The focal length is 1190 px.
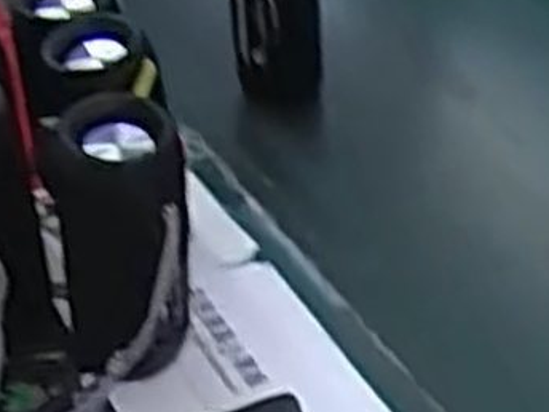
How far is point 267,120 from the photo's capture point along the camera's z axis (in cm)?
93.1

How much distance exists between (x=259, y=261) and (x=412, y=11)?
0.896 ft

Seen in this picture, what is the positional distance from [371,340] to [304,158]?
24.0cm

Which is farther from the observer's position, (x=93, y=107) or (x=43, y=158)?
(x=43, y=158)

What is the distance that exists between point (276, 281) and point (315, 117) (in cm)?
22.7

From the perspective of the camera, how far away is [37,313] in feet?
2.26

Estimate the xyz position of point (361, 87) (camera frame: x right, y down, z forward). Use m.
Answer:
(0.067, -0.092, 0.916)

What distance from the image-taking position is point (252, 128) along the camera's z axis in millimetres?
932

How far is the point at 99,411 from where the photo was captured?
64.9 cm

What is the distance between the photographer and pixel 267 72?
0.92 metres

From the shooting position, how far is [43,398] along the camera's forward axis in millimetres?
663

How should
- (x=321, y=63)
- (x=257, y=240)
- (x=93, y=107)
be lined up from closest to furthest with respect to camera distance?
1. (x=93, y=107)
2. (x=257, y=240)
3. (x=321, y=63)

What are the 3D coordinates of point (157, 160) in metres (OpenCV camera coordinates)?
(-0.058, -0.023, 0.597)

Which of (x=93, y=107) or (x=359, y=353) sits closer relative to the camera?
(x=93, y=107)

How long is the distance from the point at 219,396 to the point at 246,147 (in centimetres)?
33.5

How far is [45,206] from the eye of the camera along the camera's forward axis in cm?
77.8

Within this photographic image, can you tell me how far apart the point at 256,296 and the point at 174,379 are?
3.35 inches

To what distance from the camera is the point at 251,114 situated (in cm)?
93.3

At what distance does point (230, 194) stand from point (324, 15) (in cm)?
17.2

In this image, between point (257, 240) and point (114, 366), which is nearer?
point (114, 366)

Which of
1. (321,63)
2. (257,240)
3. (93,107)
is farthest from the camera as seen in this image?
(321,63)

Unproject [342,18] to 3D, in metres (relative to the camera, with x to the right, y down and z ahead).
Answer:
(0.051, -0.142, 0.895)

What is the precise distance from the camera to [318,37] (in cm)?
89.8
